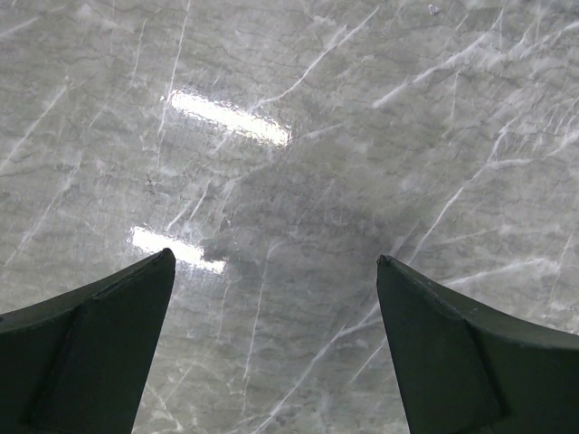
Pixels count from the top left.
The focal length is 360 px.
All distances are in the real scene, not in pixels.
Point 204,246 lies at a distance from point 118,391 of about 127 mm.
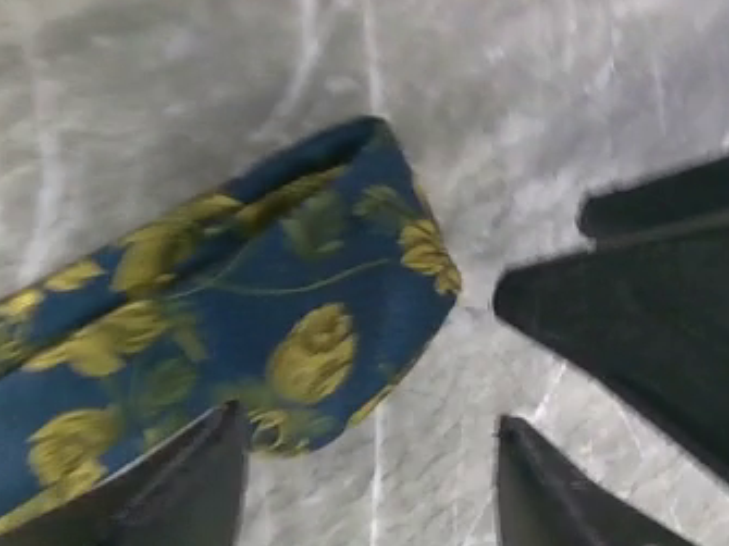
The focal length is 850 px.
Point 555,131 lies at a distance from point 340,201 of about 129 mm.
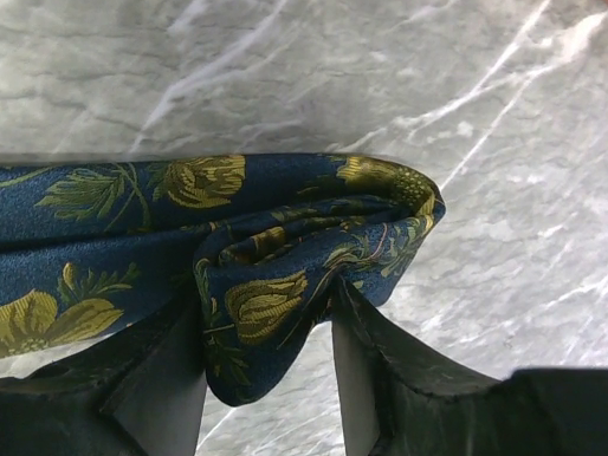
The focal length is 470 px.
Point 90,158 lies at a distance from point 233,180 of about 37 mm.
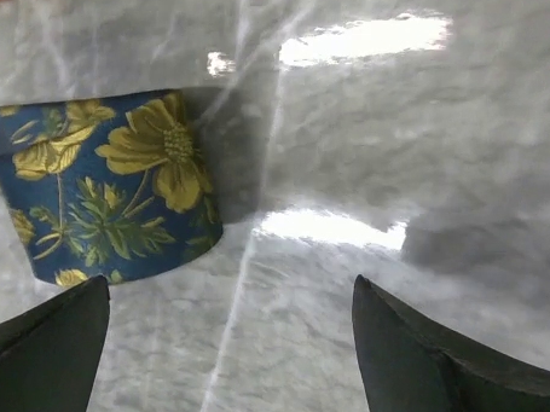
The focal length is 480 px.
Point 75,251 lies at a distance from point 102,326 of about 37 mm.
